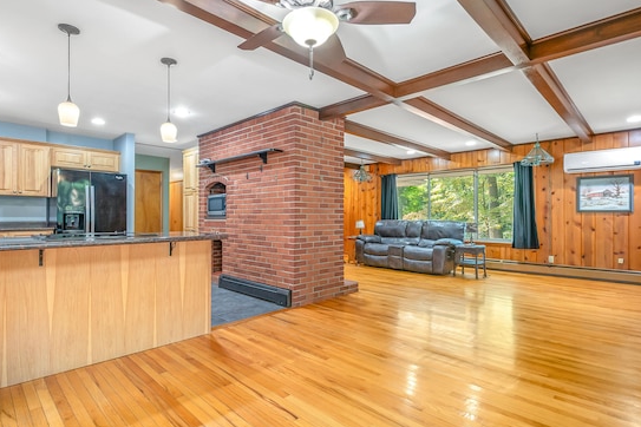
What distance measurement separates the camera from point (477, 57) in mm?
2894

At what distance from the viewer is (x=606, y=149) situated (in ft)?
18.3

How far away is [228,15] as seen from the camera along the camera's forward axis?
2148 millimetres

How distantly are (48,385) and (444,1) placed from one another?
3.49 metres

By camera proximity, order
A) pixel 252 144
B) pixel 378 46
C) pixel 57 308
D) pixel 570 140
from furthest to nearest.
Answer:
pixel 570 140 → pixel 252 144 → pixel 378 46 → pixel 57 308

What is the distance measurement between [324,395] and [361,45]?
2.53 meters

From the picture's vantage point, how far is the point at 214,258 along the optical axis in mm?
5717

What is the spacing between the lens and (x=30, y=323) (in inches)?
85.4

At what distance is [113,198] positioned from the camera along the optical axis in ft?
17.5

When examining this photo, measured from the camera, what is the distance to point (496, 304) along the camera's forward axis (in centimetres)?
400

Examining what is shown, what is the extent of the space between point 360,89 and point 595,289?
15.2 ft

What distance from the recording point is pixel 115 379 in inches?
85.8

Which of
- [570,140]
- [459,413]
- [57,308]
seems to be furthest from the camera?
[570,140]

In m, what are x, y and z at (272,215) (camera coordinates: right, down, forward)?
(-0.61, 0.03, 4.19)

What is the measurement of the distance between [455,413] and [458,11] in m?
2.46

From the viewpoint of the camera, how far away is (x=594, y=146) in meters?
5.70

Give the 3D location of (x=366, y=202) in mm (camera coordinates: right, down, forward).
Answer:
(1231, -291, 8961)

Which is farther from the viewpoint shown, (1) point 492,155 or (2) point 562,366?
(1) point 492,155

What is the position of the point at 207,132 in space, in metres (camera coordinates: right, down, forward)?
(-1.84, -1.30, 5.45)

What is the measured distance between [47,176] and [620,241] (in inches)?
356

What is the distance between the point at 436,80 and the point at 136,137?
493 cm

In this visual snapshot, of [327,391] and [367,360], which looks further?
[367,360]

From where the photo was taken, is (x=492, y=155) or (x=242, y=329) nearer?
(x=242, y=329)
